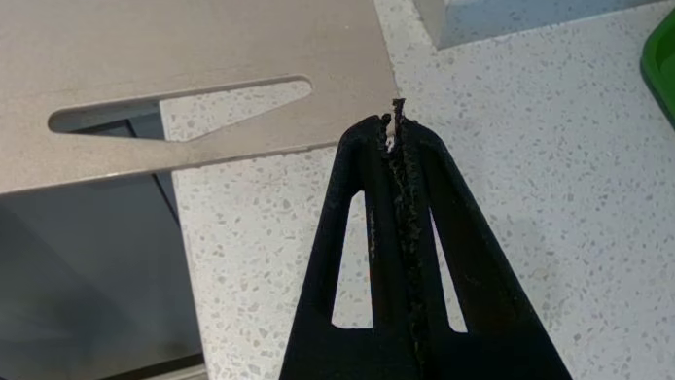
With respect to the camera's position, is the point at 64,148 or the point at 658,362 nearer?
the point at 658,362

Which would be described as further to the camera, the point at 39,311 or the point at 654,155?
the point at 39,311

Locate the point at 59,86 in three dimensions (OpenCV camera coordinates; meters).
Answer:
(-0.160, -0.060, 0.353)

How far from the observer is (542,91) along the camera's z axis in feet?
1.199

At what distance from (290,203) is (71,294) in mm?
446

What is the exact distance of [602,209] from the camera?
333mm

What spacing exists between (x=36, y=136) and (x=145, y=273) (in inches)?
14.21

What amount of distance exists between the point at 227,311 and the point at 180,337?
69.2 centimetres

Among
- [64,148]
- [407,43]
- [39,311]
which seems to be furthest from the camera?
[39,311]

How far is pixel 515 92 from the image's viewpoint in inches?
14.37

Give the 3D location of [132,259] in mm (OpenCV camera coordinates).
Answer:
(-208, 70, 632)

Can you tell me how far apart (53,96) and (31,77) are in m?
0.021

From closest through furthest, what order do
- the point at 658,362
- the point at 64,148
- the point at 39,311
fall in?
the point at 658,362 → the point at 64,148 → the point at 39,311

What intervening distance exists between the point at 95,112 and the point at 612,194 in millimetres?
288

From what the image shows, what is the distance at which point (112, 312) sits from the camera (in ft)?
2.491

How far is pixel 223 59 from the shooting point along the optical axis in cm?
36.3

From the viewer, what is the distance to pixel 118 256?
613 mm

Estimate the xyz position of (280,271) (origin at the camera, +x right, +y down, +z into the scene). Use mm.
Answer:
(-29, 40, 311)

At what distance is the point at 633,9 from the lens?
39.5 cm

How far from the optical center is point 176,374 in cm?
120.7

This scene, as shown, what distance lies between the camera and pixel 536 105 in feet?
1.185

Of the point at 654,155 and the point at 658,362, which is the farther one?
the point at 654,155

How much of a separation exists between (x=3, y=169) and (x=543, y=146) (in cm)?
29.4
